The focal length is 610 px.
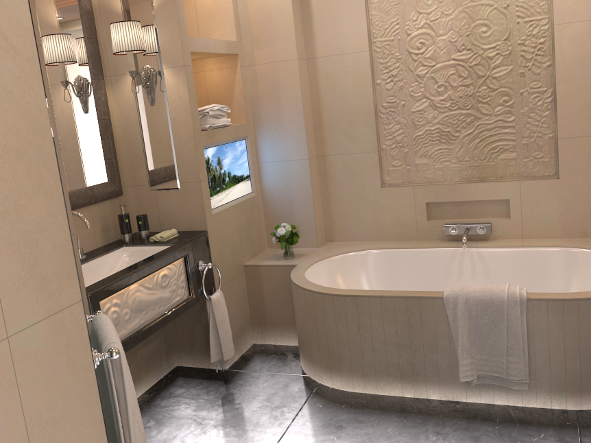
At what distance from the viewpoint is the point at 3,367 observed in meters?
1.12

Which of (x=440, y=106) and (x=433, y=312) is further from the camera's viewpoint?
(x=440, y=106)

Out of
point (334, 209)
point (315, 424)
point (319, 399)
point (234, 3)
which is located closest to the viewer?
point (315, 424)

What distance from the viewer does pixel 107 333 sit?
5.57 feet

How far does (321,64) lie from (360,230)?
3.68ft

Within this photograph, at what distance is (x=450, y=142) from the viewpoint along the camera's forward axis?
3.78 meters

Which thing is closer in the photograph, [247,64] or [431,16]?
[431,16]

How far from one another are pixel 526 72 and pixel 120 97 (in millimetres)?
2362

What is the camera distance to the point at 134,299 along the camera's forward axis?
2.79 m

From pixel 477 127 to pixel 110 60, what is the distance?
2.21 meters

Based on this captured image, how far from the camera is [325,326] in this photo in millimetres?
3205

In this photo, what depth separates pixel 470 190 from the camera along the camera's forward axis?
3780 mm

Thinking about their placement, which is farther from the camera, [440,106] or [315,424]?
[440,106]

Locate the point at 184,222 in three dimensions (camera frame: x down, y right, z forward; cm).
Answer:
(1, -64, 351)

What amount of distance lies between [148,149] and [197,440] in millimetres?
1610

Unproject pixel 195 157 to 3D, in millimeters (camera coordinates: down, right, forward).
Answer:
(-359, -558, 3389)

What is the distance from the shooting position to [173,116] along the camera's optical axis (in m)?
3.38

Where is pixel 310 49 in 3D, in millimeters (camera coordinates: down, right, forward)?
(-1122, 96, 3944)

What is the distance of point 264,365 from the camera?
3.63 meters

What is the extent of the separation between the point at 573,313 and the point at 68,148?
2558 mm

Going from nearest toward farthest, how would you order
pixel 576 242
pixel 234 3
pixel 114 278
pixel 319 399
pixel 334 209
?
pixel 114 278 < pixel 319 399 < pixel 576 242 < pixel 234 3 < pixel 334 209

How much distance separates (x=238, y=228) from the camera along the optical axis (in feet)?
12.6

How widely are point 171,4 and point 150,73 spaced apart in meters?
0.39
